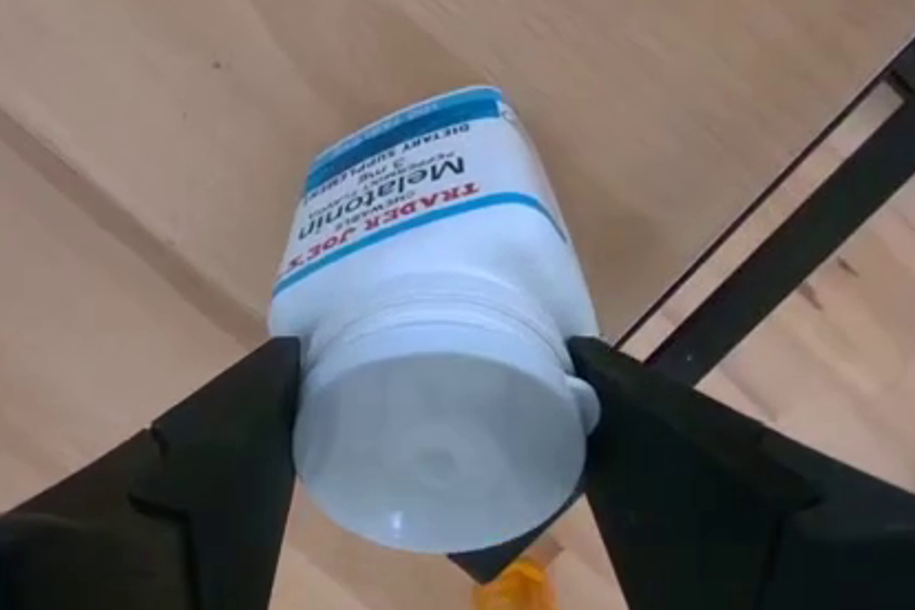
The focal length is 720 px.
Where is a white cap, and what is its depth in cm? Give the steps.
Position in the image: (438, 427)
Opposite edges: (295, 437), (584, 437)
Apparent span = 584 − 295 = 289 px
True span ≈ 3.6 cm
Distance from the camera = focal length × true span / apparent span = 720 × 3.6 / 289 = 9.0 cm
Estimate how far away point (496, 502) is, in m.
0.093
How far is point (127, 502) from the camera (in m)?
0.060
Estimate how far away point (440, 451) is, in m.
0.091
